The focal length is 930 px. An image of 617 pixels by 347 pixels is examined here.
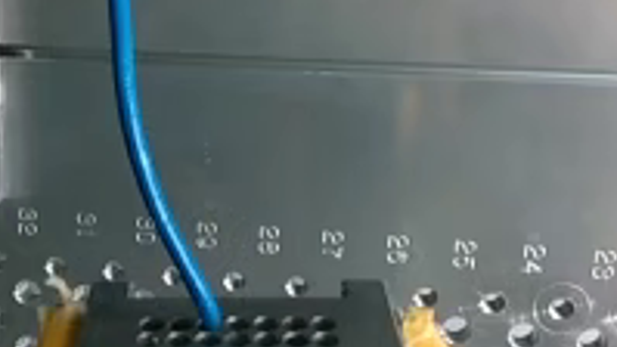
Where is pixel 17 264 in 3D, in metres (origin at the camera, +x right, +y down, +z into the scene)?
(-0.096, 0.030, 0.300)

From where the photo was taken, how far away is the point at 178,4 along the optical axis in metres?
0.278

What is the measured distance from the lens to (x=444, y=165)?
0.283m

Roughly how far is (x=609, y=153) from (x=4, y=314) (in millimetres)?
198

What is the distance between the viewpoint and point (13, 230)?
0.977ft

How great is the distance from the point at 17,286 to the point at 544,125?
0.174 meters

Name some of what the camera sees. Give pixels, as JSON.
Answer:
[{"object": "blue cable", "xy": [125, 63]}]

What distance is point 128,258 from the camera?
0.974 feet

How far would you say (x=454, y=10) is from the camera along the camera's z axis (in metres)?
0.273

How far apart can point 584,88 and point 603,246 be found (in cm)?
4.8

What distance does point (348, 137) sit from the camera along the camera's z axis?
0.930ft

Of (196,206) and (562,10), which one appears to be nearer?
(562,10)

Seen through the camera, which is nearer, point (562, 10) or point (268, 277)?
point (562, 10)

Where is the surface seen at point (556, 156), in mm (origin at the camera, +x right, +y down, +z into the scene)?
(72, -5, 280)

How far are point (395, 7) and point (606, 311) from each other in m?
0.111

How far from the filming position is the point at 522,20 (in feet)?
0.895

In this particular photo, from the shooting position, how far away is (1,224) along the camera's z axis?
298 millimetres
